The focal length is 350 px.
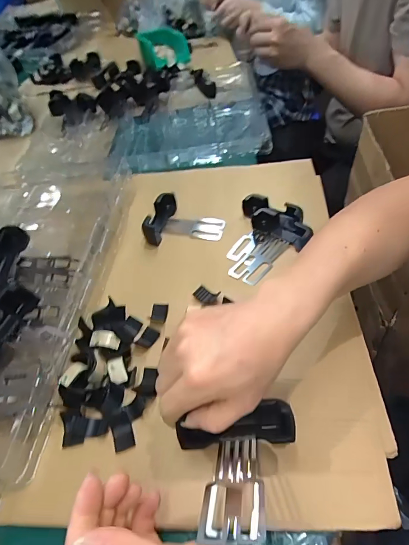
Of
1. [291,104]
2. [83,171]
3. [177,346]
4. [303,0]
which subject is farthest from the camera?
[291,104]

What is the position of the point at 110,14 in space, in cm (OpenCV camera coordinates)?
(-35.0, -97.1, 156.7)

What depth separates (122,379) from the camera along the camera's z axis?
0.380m

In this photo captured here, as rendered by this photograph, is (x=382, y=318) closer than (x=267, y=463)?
No

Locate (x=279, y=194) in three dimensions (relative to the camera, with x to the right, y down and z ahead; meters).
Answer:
(0.132, -0.124, 0.609)

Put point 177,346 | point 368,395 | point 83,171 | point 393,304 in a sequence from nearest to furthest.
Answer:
point 177,346 < point 368,395 < point 393,304 < point 83,171

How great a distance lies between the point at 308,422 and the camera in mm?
321

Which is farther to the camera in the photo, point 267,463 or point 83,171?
point 83,171

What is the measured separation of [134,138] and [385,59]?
0.572m

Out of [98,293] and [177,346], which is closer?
[177,346]

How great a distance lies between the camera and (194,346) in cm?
25.6

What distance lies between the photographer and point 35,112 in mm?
1086

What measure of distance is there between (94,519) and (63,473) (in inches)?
5.28

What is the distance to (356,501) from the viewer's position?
265 millimetres

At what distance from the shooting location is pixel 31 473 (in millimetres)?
321

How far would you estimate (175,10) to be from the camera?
1.321 m

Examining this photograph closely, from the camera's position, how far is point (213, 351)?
0.249 metres

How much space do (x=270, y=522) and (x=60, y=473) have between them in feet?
0.681

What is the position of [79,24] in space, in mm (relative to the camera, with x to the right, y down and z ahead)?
(-484, -955, 1609)

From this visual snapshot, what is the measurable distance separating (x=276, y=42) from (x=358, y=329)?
0.649 m

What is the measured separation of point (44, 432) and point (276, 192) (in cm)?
48.8

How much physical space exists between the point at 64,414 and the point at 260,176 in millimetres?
495

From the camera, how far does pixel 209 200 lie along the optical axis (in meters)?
0.632
